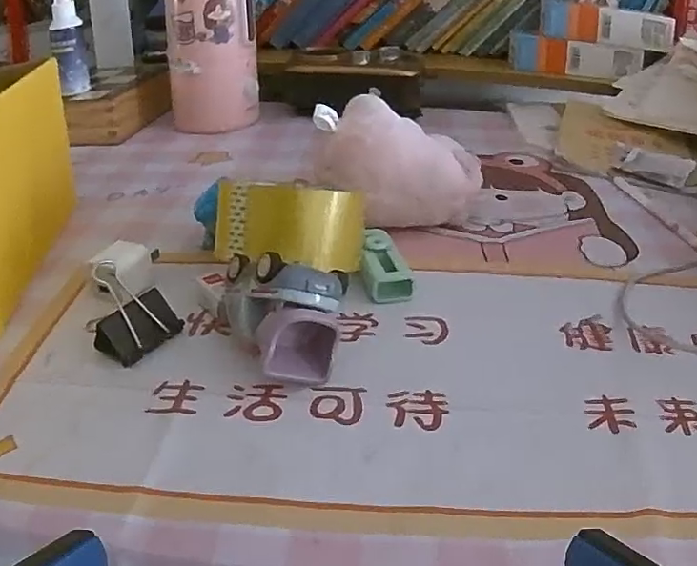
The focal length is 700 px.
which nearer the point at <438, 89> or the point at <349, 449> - The point at <349, 449>
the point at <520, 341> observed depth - 35.4 centimetres
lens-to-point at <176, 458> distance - 27.9 centimetres
